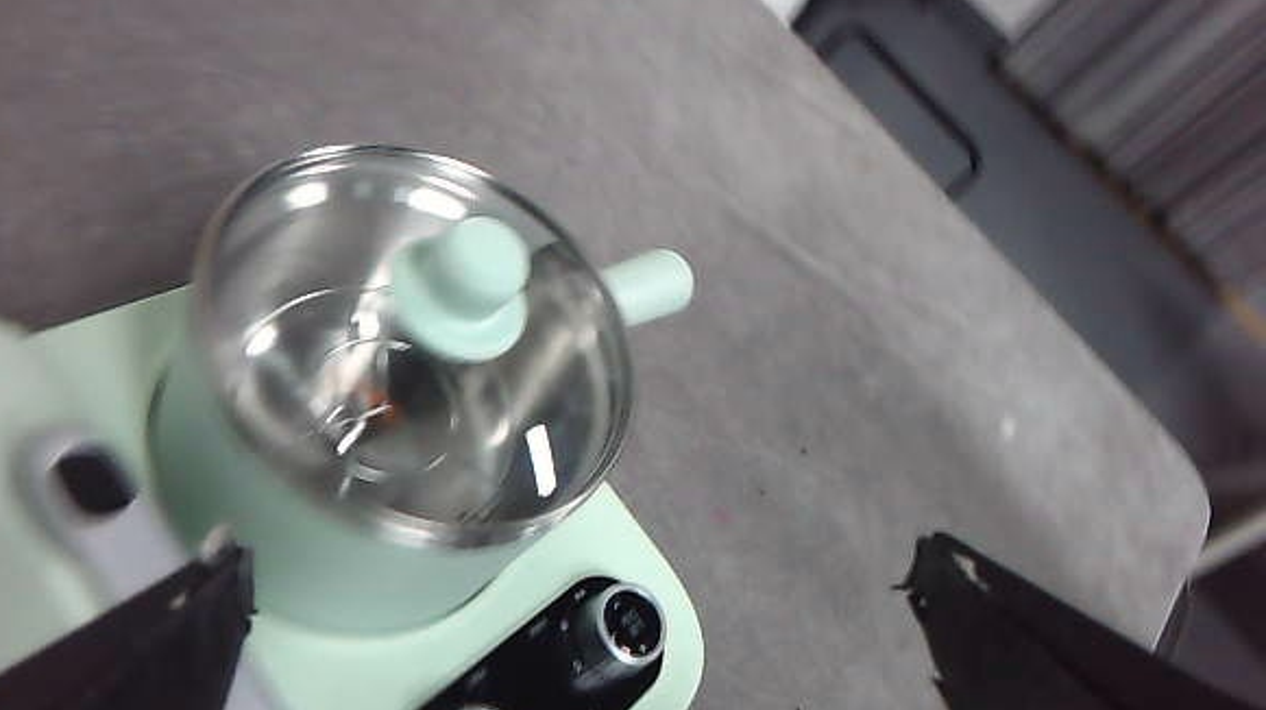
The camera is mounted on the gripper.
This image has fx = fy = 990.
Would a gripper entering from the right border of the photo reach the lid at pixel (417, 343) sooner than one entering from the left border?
no
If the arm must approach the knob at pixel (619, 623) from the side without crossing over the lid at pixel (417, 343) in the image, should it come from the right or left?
right
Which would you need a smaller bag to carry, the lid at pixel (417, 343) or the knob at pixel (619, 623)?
the knob
